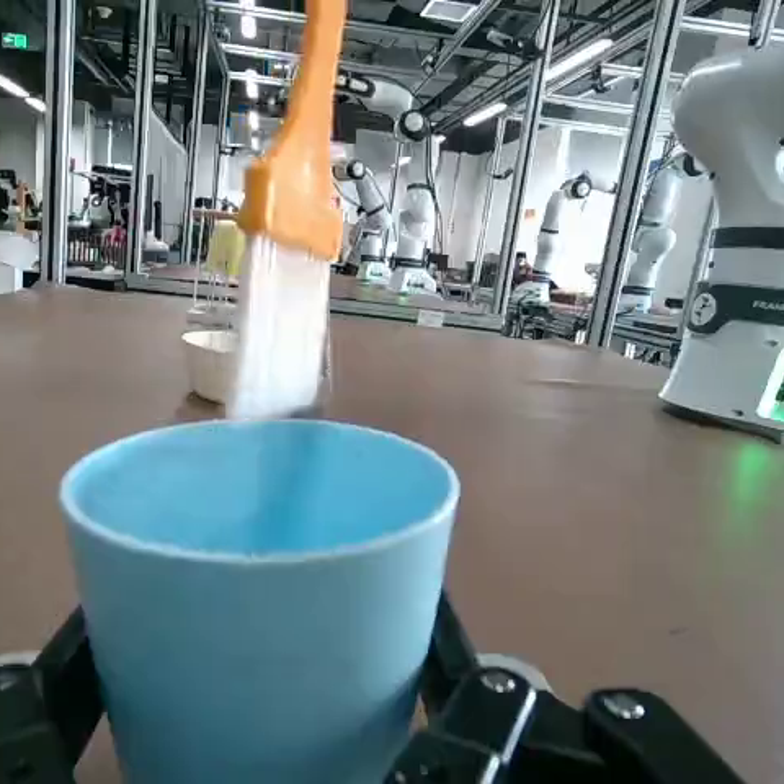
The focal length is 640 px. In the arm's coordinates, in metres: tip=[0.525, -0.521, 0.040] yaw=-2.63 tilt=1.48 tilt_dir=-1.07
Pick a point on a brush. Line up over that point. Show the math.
Brush: at (291, 221)
Going straight down, the gripper lands at: (273, 606)
Error right in the image ≈ -0.005 m (as if seen from straight overhead; perspective puts the point's pixel right of the landing spot)
Error up in the image ≈ 0.015 m
Image right, in the arm's axes = (cos(yaw), sin(yaw)) = (cos(-2.63), sin(-2.63)) = (-0.872, -0.490)
Image up, in the arm's axes = (-sin(yaw), cos(yaw)) = (0.490, -0.872)
Move = error right × image right + error up × image up = -0.005 × (-0.872, -0.490) + 0.015 × (0.490, -0.872) = (0.012, -0.011) m
Target = tip + move = (0.525, -0.521) + (0.012, -0.011) = (0.537, -0.532) m
Length of the move = √(0.012² + (-0.011)²) = 0.016 m
Lined up to begin with (within 0.02 m)? 0.016 < 0.02, so yes
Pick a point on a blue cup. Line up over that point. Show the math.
Blue cup: at (262, 559)
Going straight down, the gripper lands at: (273, 606)
Error right in the image ≈ -0.002 m
Error up in the image ≈ -0.056 m (as if seen from straight overhead; perspective puts the point's pixel above the landing spot)
Image right, in the arm's axes = (cos(yaw), sin(yaw)) = (cos(-2.63), sin(-2.63)) = (-0.872, -0.490)
Image up, in the arm's axes = (-sin(yaw), cos(yaw)) = (0.490, -0.872)
Move = error right × image right + error up × image up = -0.002 × (-0.872, -0.490) + (-0.056) × (0.490, -0.872) = (-0.026, 0.050) m
Target = tip + move = (0.525, -0.521) + (-0.026, 0.050) = (0.499, -0.471) m
Length of the move = √((-0.026)² + 0.050²) = 0.056 m
Lined up to begin with (within 0.02 m)? 0.056 ≥ 0.02, so no
